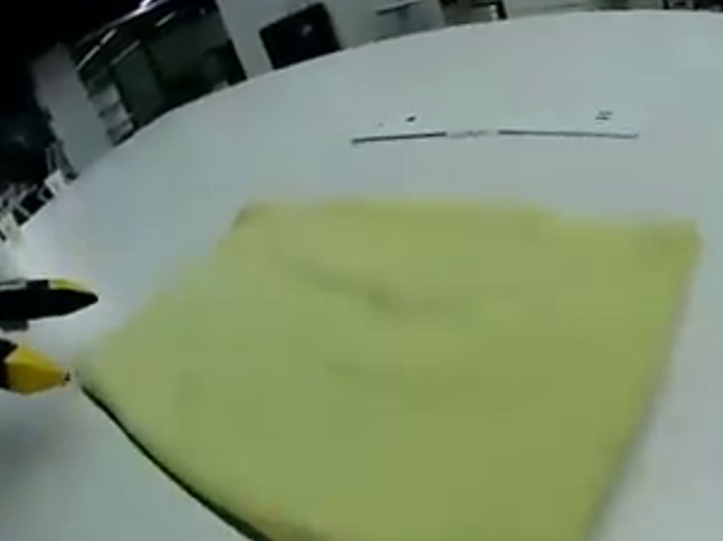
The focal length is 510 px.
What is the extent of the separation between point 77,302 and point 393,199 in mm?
273

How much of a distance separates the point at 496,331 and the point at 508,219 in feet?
0.32

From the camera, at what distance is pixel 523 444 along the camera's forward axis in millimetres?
167

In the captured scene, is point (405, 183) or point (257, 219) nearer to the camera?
point (405, 183)

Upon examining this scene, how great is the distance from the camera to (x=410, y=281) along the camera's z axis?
27.2 centimetres

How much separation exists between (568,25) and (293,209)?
62.1 centimetres

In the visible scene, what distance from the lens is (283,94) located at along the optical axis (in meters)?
0.99

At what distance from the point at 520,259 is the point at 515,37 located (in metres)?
0.65

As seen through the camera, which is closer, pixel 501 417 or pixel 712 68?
pixel 501 417

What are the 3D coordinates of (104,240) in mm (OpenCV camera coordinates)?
(-371, -52, 658)

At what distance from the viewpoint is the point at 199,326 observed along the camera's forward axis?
0.33 metres

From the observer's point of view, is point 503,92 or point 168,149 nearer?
point 503,92

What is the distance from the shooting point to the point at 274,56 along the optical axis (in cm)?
277.1

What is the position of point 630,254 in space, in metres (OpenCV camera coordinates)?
(0.131, -0.010, 0.224)

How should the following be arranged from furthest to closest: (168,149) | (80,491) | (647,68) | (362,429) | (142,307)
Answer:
(168,149)
(647,68)
(142,307)
(80,491)
(362,429)

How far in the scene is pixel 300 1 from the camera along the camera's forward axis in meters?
2.64

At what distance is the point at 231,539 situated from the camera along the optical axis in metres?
0.18

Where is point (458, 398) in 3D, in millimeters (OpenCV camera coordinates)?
(39, 52, 197)

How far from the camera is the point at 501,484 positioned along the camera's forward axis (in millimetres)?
157

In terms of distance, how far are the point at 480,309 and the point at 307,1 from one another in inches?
113.52

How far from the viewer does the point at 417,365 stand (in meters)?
0.22

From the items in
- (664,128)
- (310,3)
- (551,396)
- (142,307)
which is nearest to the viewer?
(551,396)

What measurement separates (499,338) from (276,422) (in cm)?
11.0
